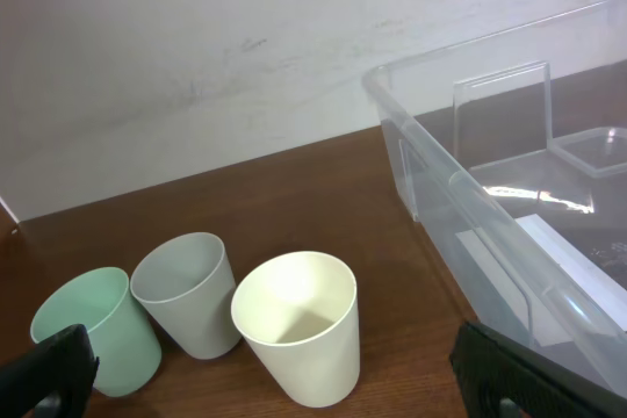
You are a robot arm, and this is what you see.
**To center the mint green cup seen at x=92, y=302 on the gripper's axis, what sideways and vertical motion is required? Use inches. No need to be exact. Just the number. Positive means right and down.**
-6, 6

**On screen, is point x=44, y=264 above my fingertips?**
yes

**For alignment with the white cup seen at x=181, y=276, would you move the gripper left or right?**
left

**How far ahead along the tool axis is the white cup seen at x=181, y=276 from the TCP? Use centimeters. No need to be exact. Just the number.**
20

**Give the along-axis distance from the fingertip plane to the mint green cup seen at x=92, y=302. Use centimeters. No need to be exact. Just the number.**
19

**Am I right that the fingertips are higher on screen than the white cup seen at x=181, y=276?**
no

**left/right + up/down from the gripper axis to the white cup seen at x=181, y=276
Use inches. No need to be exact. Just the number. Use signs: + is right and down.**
-3, 5

